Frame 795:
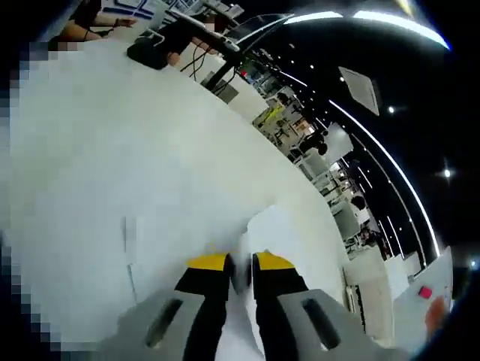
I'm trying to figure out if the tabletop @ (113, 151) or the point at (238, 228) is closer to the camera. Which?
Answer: The tabletop @ (113, 151).
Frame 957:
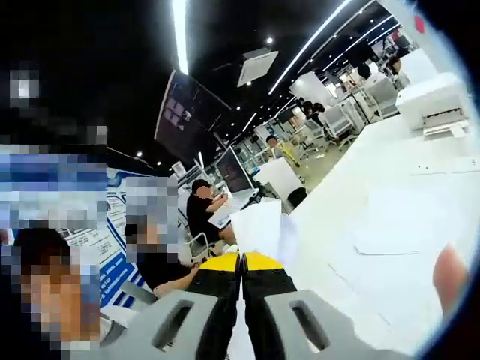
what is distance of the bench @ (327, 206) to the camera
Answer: 487 mm.
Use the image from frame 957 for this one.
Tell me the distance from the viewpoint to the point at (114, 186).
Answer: 2026 mm.
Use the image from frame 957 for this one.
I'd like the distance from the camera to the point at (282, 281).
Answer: 70 mm.
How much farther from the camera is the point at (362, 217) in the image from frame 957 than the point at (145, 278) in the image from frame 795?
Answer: 254 mm.
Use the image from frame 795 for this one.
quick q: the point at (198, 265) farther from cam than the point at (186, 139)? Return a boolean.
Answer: False
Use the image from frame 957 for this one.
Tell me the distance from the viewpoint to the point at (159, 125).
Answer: 862 mm.
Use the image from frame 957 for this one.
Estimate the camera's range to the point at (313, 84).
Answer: 4963 mm.
